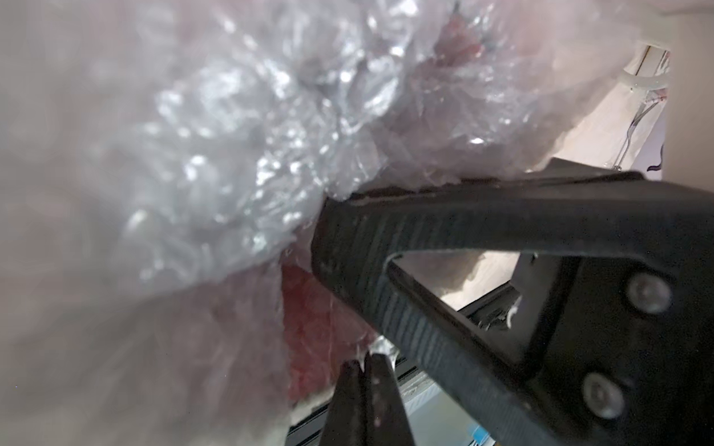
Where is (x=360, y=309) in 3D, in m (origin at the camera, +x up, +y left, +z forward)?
(-0.016, -0.001, 0.080)

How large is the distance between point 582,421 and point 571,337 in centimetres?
1.4

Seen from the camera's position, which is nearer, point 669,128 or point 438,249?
point 438,249

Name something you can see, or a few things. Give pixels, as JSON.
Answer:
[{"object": "red mug", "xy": [311, 312]}]

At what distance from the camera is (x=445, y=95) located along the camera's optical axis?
69mm

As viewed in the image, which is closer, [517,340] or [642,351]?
[642,351]

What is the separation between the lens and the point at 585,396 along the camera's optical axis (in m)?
0.080

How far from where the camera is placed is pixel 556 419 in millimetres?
81

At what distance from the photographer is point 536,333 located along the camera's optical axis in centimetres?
9.3

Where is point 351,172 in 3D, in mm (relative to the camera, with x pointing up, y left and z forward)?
(9, 1, 69)

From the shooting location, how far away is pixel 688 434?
7.4 cm

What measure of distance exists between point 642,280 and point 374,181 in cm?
5.2

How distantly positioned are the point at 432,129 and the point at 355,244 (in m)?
0.026

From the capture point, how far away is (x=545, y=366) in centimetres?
8.9

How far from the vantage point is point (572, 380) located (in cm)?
8.3

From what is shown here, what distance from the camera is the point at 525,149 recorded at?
0.275ft

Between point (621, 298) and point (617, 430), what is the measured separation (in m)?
0.022

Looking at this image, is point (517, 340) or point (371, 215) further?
point (517, 340)
